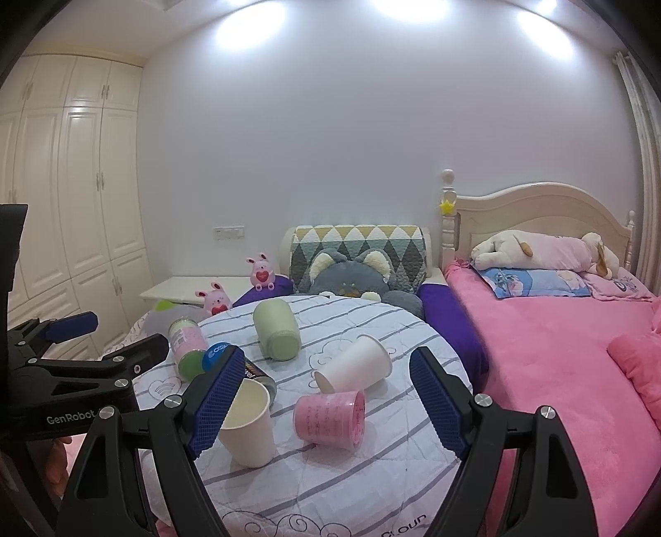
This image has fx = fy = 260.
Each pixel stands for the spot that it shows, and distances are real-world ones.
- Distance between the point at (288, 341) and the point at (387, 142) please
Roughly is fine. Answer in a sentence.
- The vector from the point at (288, 341) to the point at (387, 142) has a length of 1.2 m.
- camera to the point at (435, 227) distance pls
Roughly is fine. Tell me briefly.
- The depth of the point at (435, 227) is 1.3 m.
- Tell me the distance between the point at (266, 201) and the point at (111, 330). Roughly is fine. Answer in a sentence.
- The point at (111, 330) lies at a distance from the point at (266, 201) of about 1.5 m.
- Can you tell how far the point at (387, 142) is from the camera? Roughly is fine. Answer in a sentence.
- The camera is separated from the point at (387, 142) by 1.2 m.
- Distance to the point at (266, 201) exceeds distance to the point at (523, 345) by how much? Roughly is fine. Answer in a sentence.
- Along the optical axis, the point at (266, 201) is offset behind the point at (523, 345) by 0.9 m.
